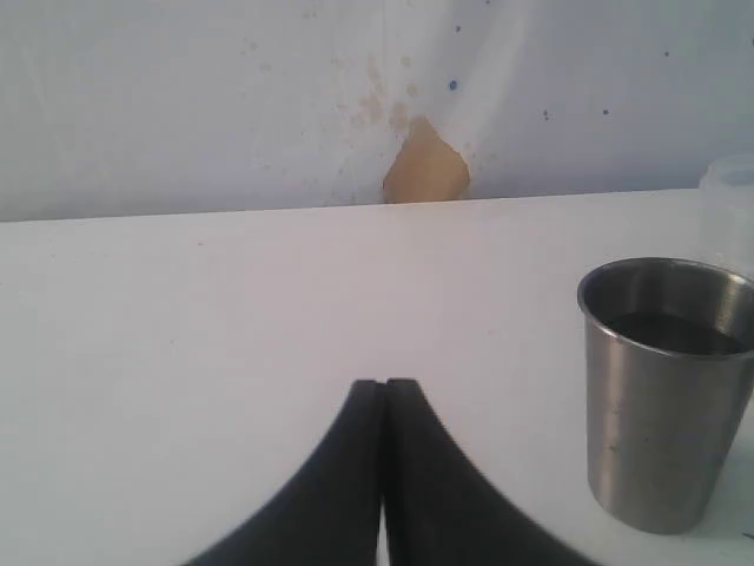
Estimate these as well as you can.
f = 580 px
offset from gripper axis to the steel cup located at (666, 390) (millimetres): right: 123 / down: 71
